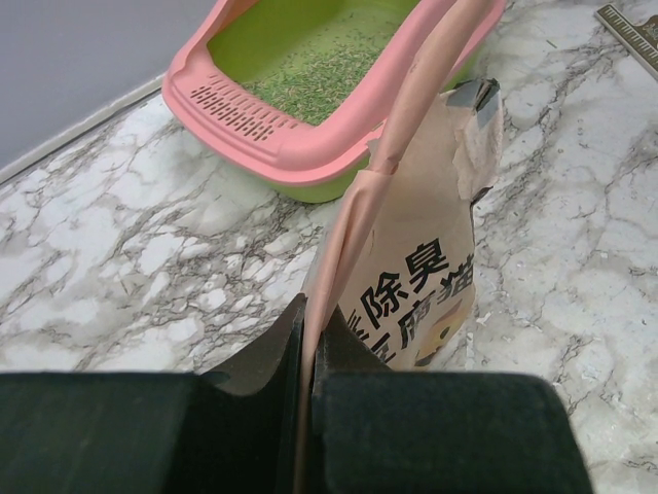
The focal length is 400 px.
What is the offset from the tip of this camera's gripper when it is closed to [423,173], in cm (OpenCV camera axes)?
(4.2, -4.9, 0.8)

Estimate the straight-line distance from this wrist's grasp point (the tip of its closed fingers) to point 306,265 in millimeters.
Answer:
271

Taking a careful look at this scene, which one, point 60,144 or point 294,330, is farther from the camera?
point 60,144

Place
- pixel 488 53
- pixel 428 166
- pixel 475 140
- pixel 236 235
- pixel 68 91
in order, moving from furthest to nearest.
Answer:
pixel 68 91 > pixel 488 53 > pixel 236 235 > pixel 475 140 > pixel 428 166

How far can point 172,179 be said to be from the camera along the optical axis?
50.4 centimetres

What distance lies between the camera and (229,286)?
0.422 m

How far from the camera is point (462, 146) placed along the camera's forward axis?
6.59 inches

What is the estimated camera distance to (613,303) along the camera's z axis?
0.354 meters

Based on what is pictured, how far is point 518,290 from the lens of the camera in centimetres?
37.2

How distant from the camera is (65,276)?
0.463m

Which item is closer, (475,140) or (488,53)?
(475,140)

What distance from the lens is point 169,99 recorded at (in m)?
0.442

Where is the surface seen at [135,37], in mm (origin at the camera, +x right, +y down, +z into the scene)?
(-277, -301, 560)

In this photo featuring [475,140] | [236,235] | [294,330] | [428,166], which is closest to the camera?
[294,330]

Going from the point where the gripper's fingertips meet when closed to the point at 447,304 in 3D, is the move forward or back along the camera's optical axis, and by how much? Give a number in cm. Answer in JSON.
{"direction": "forward", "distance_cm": 7.4}

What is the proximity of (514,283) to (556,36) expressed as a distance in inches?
13.99

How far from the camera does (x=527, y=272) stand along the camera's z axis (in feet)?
1.242

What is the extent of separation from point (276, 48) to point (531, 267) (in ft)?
1.438

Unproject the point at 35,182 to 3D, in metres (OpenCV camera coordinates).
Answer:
(-0.406, -0.095, 0.544)

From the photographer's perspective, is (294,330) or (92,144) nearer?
(294,330)

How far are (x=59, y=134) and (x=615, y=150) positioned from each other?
723 mm

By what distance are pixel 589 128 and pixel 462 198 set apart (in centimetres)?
36.3

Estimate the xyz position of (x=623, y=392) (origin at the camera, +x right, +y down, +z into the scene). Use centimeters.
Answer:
(23.5, 11.3, 32.1)

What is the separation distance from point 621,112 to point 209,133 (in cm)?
45.0

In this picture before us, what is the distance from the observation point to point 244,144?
387 mm

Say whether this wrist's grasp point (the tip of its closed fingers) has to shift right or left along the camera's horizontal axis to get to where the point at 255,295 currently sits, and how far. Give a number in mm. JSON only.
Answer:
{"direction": "left", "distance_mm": 72}

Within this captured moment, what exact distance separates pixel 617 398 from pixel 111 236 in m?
0.536
